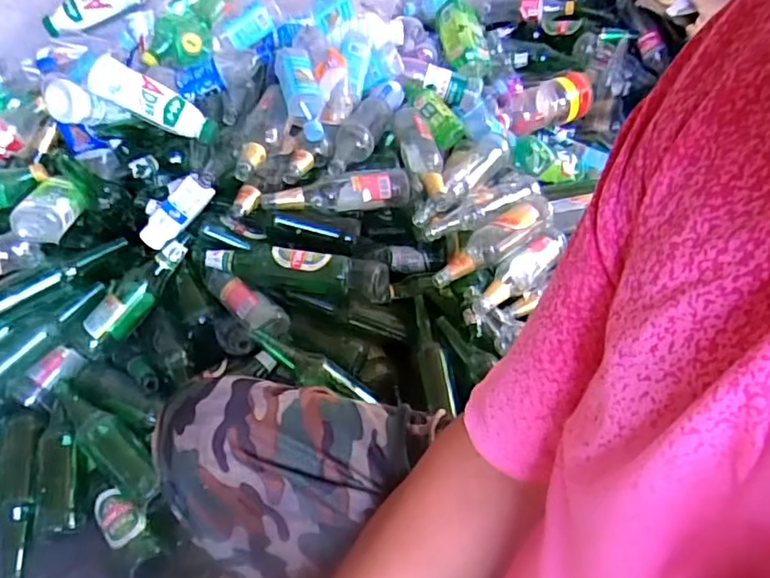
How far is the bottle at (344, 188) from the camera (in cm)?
104.1
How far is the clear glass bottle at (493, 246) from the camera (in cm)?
104.7
